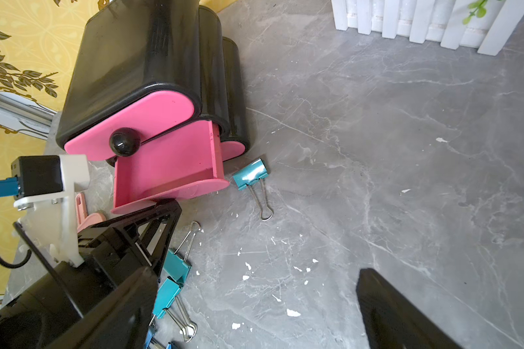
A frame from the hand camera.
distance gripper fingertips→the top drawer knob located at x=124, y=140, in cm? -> Close to 21.4 centimeters.
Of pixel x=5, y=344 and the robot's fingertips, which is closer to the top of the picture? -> The robot's fingertips are closer to the top edge than pixel x=5, y=344.
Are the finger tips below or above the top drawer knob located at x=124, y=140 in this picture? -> In the picture, the finger tips are below the top drawer knob located at x=124, y=140.
